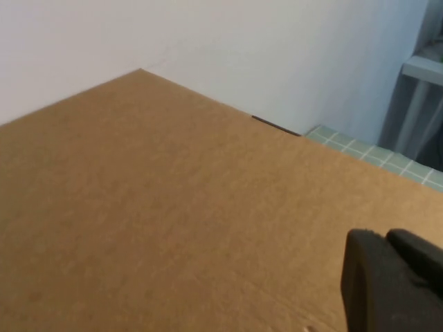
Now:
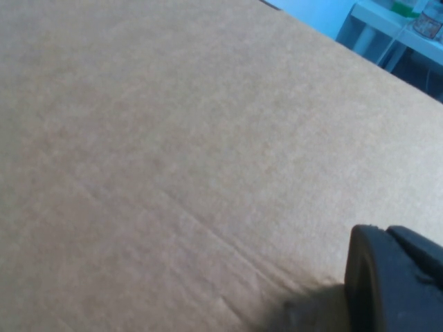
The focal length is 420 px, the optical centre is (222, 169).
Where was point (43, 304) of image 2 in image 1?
out of view
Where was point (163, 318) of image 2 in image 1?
out of view
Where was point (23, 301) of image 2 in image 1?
out of view
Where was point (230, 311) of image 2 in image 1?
out of view
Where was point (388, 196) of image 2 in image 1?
hidden
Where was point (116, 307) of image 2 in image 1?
out of view
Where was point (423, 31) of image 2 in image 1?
out of view
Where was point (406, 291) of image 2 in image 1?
on the gripper
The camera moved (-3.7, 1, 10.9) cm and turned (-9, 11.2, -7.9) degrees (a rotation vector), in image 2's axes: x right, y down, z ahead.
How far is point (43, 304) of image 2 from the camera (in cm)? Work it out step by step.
Same point in image 1: out of view, so can't triangulate
Depth by eye: about 14.4 cm
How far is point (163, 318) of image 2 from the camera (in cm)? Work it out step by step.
Same point in image 1: out of view, so can't triangulate
Depth by eye: about 15.1 cm
